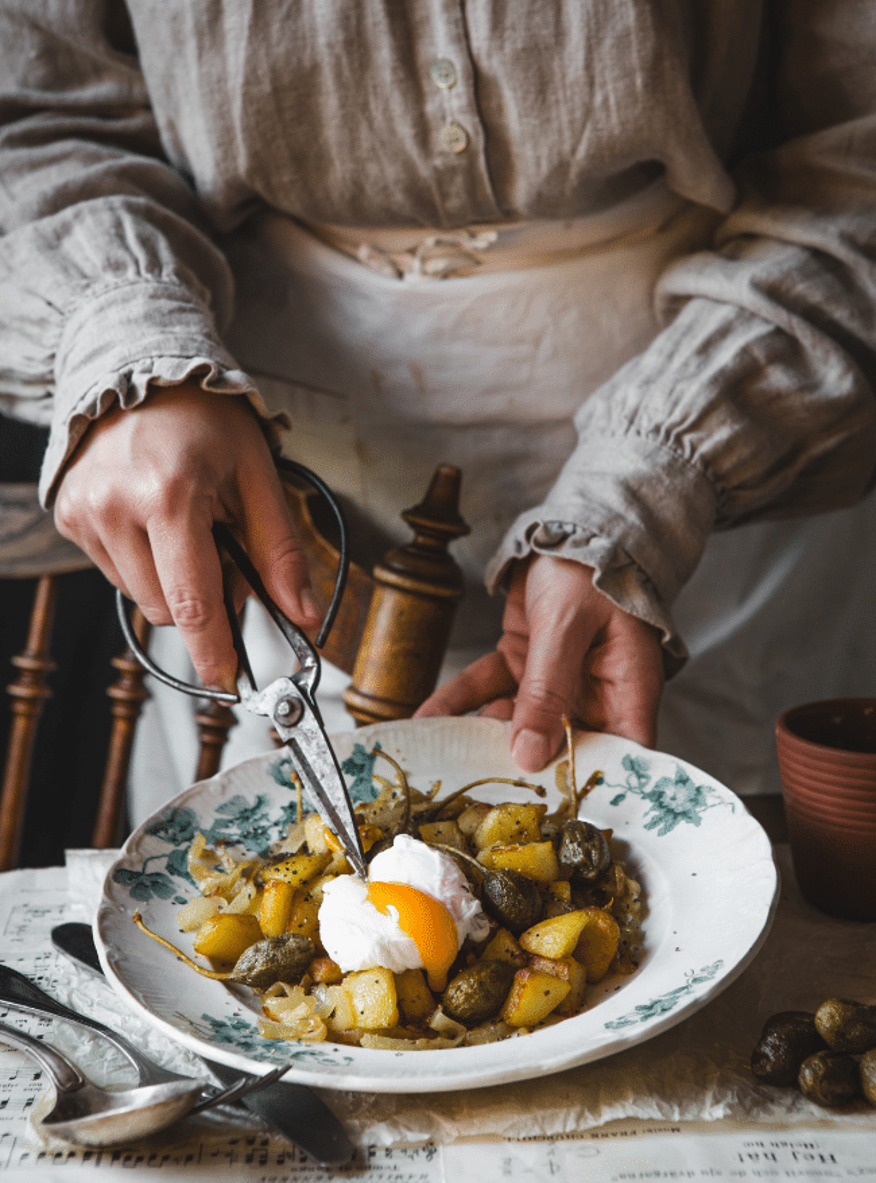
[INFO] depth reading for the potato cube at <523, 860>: 0.623 meters.
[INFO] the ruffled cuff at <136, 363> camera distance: 0.692 meters.
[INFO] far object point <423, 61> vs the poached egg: Point <423, 61>.
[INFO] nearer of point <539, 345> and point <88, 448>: Point <88, 448>.
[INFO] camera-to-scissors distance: 0.628 meters.
